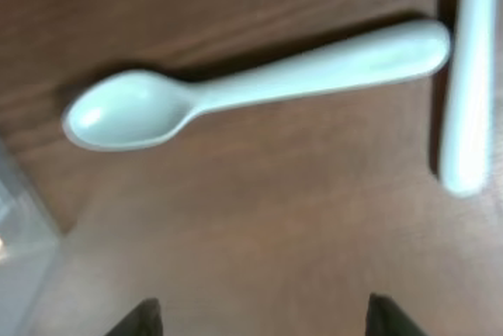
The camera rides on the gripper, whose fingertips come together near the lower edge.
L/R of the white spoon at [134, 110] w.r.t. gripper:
Left
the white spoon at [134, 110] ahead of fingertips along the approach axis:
120 millimetres
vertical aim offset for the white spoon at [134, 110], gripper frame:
6 millimetres up
